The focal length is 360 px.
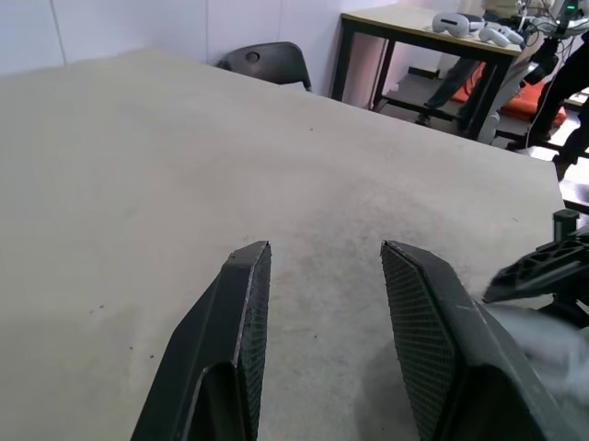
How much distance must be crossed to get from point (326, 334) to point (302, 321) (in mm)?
18

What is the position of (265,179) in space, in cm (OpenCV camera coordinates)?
(-3.2, -5.0, 38.2)

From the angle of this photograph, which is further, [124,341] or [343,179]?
[343,179]

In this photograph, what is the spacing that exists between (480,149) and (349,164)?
250 mm

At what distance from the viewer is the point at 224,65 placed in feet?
2.90

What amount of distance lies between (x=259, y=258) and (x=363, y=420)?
14.9 cm

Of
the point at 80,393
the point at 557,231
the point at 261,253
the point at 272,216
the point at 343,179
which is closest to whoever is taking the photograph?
the point at 261,253

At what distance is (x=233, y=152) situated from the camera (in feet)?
1.38

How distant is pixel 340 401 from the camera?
0.20 m

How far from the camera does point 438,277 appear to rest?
7.8 cm

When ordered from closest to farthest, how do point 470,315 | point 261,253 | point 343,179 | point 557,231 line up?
point 470,315
point 261,253
point 557,231
point 343,179

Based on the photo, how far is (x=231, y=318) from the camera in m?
0.07

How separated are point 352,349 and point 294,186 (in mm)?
197

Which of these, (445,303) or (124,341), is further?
(124,341)

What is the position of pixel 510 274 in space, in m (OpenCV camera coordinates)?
(0.138, 0.031, 0.232)

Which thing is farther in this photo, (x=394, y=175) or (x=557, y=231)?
(x=394, y=175)

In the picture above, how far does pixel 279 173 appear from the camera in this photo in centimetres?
39.7

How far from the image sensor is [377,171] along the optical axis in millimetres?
438

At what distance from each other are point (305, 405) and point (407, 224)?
0.21 metres

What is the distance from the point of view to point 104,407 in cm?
18.1

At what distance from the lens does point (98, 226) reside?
0.29 metres

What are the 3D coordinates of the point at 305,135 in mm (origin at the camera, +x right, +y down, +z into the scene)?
(12, -124, 491)

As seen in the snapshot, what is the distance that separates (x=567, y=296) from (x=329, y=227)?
0.18m
